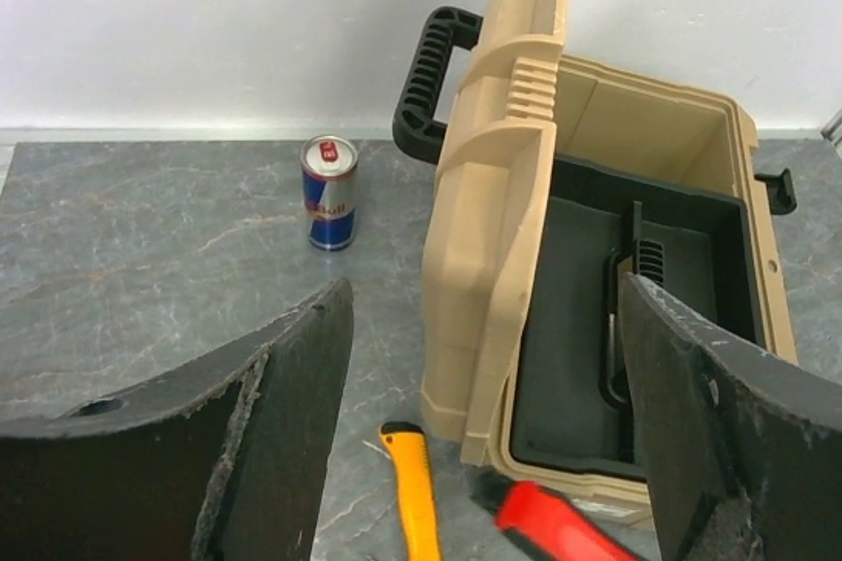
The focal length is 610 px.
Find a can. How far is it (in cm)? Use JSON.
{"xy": [328, 159], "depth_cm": 56.4}
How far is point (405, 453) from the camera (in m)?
0.533
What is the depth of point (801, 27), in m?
0.797
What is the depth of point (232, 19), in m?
0.627
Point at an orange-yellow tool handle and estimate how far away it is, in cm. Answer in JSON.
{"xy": [404, 439], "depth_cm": 53.8}
